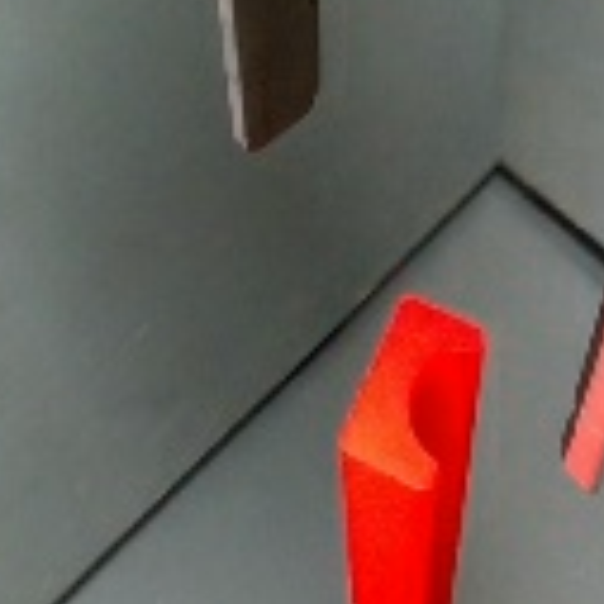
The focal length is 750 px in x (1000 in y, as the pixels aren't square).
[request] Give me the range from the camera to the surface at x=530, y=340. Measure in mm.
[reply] 366 mm.
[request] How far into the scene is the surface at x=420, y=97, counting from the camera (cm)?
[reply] 39.4 cm.
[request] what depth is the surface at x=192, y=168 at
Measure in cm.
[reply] 33.9 cm.
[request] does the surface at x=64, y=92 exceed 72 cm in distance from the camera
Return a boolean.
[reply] False
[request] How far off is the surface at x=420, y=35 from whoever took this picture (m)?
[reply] 0.395 m.
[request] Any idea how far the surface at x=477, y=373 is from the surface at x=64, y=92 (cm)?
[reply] 20.6 cm.
